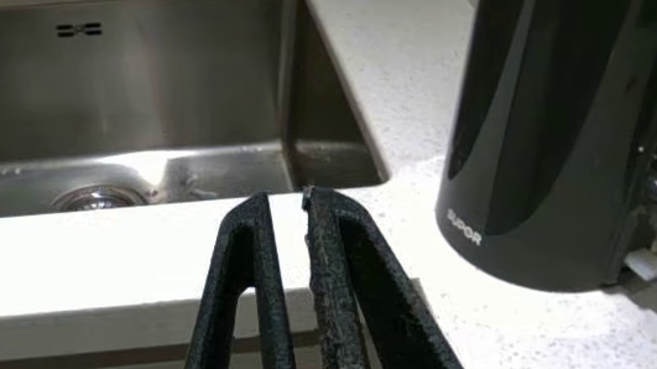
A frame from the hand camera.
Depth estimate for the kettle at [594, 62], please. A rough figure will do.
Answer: 15 in.
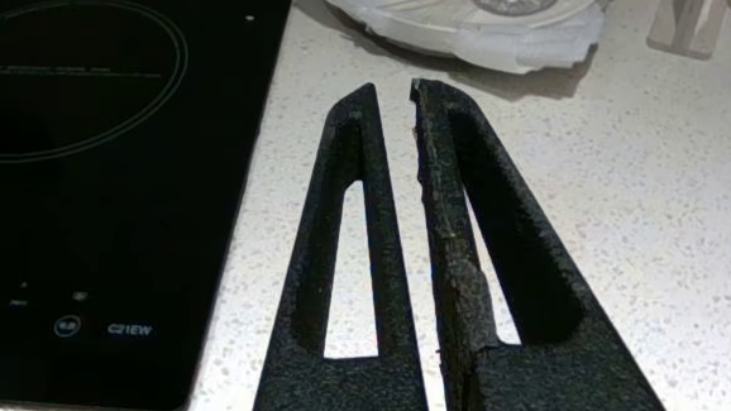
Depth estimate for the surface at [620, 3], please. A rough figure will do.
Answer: 23 in.
